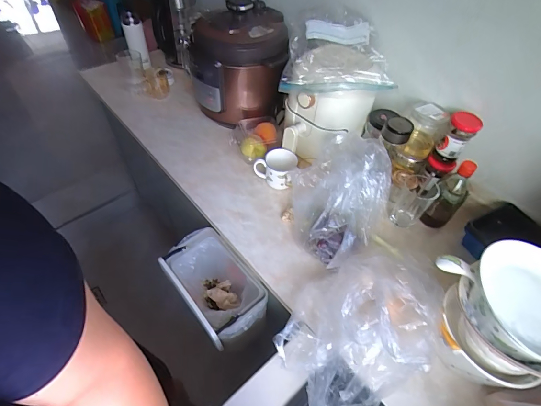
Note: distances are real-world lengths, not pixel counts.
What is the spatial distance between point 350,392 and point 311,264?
252mm

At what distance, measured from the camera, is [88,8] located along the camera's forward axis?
2.208m

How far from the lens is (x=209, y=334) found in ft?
2.178

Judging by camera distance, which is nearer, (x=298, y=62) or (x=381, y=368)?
(x=381, y=368)

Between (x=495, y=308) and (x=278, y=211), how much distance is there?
465 millimetres

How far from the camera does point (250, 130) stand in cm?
86.2

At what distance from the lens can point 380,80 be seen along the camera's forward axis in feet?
2.208

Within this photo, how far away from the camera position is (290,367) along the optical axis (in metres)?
0.539

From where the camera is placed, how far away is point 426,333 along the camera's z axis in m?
0.443

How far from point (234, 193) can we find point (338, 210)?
11.91 inches

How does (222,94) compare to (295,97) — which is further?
(222,94)

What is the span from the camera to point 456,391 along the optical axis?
550 mm

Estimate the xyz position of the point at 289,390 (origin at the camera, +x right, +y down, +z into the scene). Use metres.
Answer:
(0.032, 0.313, 0.526)

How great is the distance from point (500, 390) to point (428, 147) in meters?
0.500

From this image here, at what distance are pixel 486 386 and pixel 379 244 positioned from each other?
29.5cm

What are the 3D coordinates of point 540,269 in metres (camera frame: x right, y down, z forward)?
(0.419, 0.103, 0.488)

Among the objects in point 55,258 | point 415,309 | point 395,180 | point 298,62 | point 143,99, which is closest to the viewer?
point 55,258

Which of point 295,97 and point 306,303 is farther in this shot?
point 295,97

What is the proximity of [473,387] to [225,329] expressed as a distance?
18.60 inches

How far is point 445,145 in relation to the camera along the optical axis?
699 mm

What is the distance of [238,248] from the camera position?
2.327ft

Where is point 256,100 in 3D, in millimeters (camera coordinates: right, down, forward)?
(-43, -310, 951)

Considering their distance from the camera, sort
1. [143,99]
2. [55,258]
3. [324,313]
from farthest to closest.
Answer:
[143,99] → [324,313] → [55,258]
